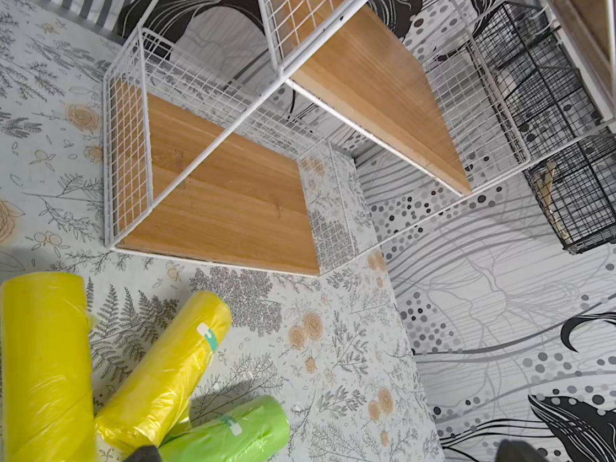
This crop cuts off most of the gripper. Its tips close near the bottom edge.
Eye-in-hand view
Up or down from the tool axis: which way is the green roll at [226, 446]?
You'd move down.
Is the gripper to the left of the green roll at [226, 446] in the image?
No.
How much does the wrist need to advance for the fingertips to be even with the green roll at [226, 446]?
Close to 0.149 meters.
